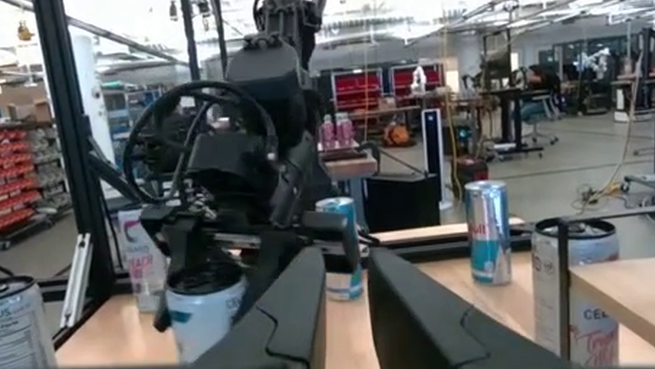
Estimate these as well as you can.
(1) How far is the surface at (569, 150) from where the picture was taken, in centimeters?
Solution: 502.5 cm
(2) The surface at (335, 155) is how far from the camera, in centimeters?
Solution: 227.8 cm
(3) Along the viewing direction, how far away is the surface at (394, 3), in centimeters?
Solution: 496.3 cm
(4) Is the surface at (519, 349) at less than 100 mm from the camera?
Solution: Yep
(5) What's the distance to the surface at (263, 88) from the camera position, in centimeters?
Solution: 35.9 cm
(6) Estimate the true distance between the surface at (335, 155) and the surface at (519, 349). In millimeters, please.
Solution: 2220 mm
